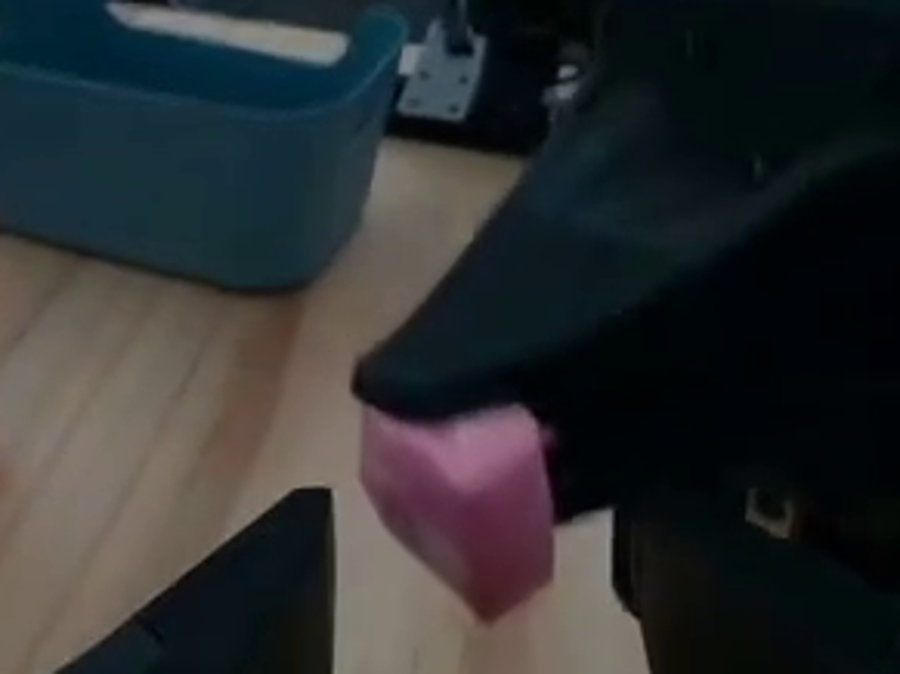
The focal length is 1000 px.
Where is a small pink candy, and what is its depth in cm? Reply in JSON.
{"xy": [453, 474], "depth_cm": 9.7}
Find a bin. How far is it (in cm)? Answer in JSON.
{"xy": [159, 149], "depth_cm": 51.8}
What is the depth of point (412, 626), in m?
0.402
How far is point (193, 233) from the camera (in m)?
0.548
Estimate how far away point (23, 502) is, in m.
0.436
